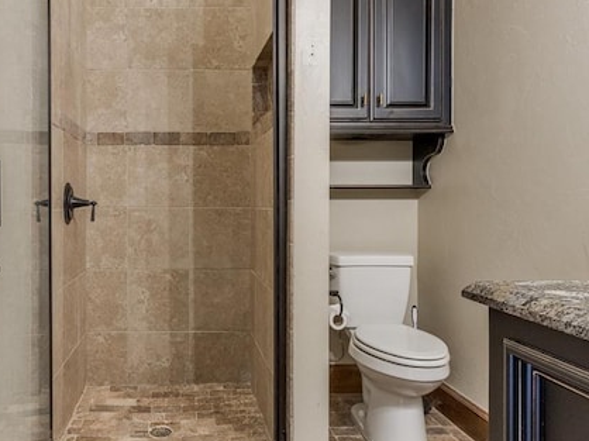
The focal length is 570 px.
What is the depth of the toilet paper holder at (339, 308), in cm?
263.1
